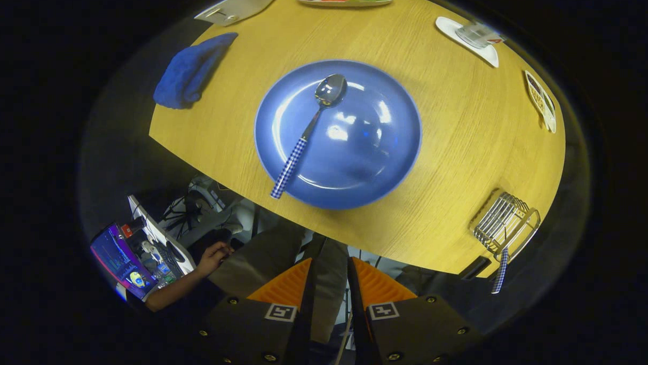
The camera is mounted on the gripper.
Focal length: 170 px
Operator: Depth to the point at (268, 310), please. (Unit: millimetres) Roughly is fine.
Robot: 60
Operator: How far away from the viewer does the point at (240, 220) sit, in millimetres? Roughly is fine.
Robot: 1242
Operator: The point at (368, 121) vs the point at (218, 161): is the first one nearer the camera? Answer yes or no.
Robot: yes
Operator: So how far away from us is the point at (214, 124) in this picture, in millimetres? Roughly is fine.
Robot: 250
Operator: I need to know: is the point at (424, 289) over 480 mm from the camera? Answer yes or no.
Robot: yes
